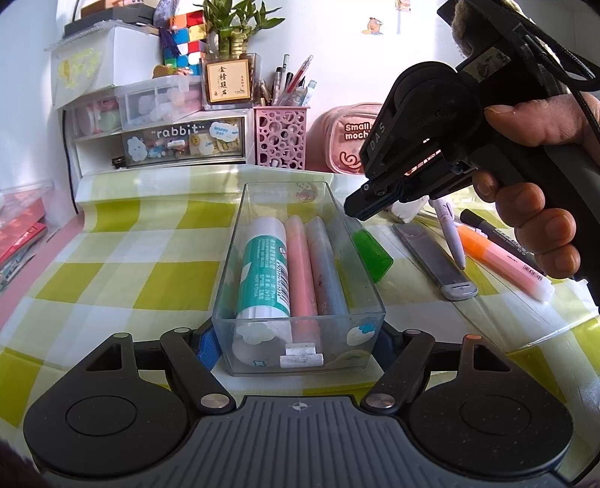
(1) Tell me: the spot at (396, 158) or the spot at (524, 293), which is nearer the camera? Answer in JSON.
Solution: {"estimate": "spot at (396, 158)"}
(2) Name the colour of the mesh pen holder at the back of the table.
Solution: Pink
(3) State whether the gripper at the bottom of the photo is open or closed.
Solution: Open
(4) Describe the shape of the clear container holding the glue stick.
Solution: Rectangular, open-topped box
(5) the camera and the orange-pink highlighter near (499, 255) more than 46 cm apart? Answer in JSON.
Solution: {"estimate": false}
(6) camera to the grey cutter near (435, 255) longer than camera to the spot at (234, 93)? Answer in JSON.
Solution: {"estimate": false}
